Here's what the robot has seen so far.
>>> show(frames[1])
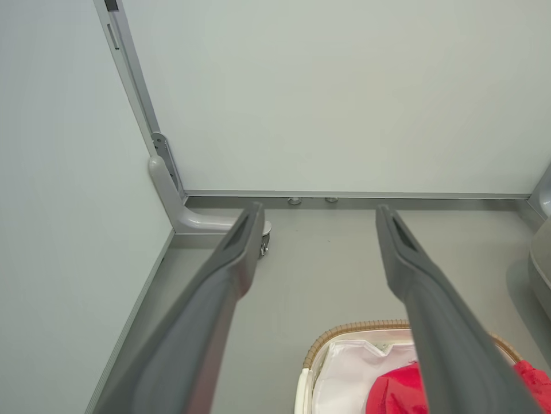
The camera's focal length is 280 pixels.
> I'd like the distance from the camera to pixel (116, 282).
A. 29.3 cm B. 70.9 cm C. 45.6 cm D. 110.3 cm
C
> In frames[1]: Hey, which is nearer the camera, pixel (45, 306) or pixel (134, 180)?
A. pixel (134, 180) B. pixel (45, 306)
B
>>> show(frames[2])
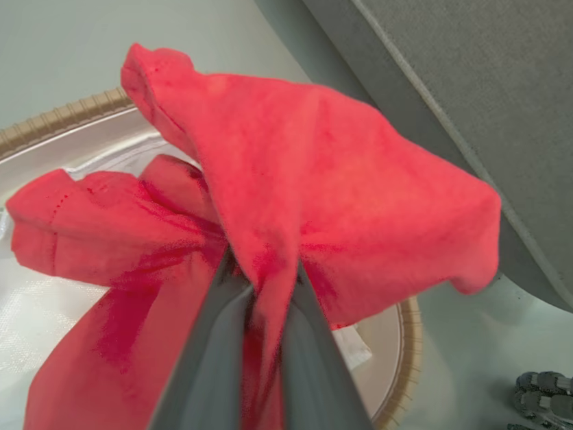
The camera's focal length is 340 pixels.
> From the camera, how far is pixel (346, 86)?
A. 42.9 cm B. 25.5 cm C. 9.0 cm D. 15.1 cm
A
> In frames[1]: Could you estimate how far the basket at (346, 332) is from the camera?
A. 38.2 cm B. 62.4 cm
A
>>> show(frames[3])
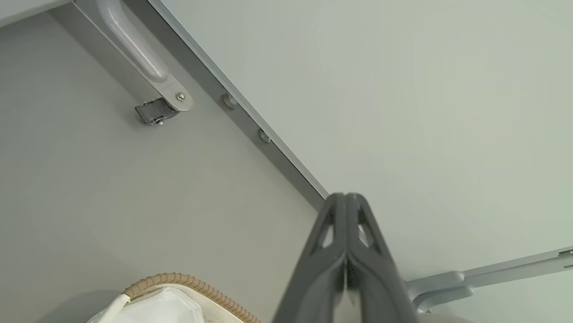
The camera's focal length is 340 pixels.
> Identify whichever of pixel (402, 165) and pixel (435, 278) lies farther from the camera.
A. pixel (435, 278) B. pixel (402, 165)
A
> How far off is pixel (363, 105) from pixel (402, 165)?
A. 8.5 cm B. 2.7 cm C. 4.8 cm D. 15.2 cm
D
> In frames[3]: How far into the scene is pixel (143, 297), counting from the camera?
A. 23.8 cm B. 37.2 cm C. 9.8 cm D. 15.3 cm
B
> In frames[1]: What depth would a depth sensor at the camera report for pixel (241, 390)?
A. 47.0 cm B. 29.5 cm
A
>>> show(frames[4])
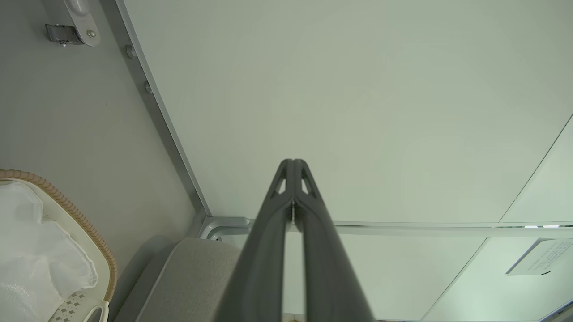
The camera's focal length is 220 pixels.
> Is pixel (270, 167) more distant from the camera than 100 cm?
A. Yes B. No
B
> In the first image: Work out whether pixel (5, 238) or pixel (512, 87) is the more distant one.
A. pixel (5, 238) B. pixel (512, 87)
B
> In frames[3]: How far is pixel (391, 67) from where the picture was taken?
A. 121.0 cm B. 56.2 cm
B
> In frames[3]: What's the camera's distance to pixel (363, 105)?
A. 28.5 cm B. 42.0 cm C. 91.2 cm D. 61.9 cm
D
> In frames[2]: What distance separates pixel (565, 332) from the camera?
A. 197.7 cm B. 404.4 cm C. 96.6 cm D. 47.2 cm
D
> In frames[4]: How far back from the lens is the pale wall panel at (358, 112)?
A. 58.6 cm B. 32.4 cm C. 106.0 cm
A
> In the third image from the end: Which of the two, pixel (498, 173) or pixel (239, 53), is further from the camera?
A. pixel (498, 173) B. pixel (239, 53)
B
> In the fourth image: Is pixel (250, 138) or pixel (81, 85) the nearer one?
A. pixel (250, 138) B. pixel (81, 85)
B
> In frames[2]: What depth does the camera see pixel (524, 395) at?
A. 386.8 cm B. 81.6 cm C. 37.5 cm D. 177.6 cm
C
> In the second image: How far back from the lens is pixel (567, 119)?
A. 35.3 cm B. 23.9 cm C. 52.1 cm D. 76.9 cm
B
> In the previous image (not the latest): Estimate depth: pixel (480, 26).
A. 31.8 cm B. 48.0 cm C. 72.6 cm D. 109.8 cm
B
